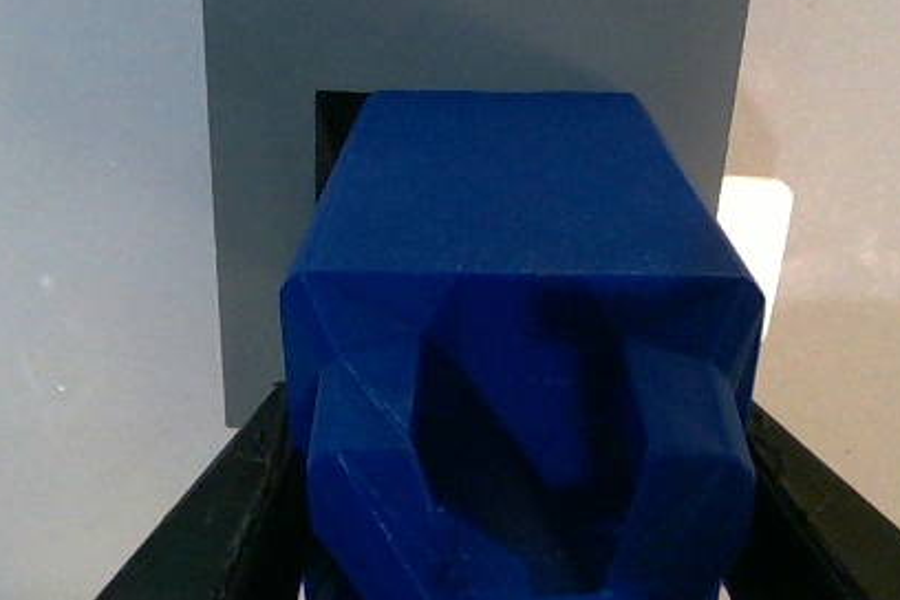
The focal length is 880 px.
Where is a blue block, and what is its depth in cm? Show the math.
Position in the image: (521, 309)
Endpoints: (292, 416), (744, 416)
Apparent size = 744 - 292 = 452 px
Physical size ≈ 4.2 cm
Depth = focal length · physical size / apparent size = 880 · 4.2 / 452 = 8.2 cm
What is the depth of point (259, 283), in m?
0.160
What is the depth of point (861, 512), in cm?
7.8
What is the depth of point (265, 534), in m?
0.076
